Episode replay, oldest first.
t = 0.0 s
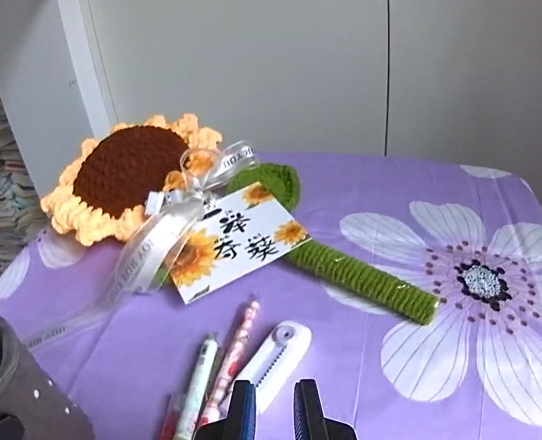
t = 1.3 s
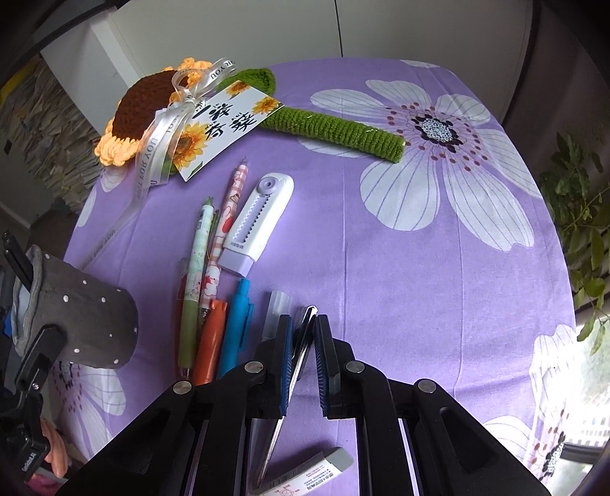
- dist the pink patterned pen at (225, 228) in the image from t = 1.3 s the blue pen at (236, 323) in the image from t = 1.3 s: 68 millimeters
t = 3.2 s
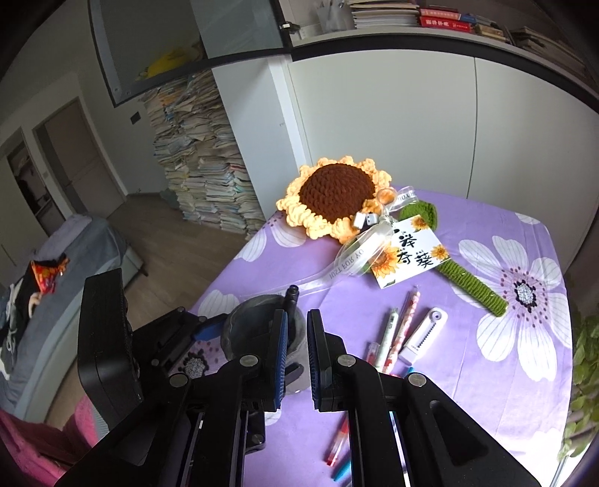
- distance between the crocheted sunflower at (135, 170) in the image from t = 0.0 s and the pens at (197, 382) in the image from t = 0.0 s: 225 millimeters
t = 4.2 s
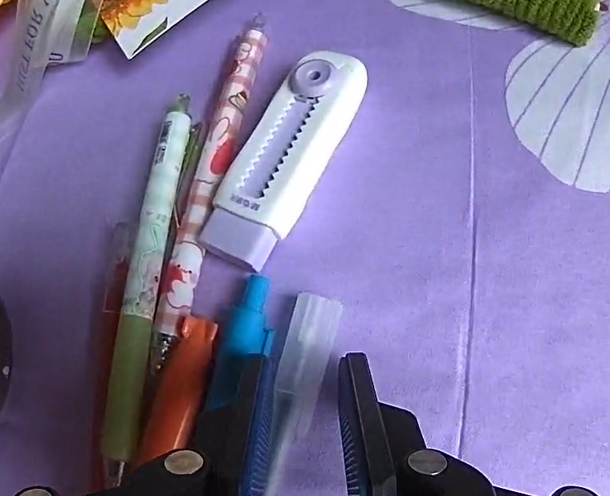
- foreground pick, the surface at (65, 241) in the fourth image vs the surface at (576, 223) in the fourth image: The surface at (576, 223) in the fourth image
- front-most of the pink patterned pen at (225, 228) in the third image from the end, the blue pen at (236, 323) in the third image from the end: The blue pen
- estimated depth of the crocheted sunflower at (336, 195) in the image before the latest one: 355 millimeters
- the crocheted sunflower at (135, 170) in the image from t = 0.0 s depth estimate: 364 millimeters
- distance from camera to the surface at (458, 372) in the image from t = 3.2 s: 187 millimeters
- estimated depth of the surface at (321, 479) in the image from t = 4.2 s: 124 millimeters
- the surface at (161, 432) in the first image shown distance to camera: 198 millimeters
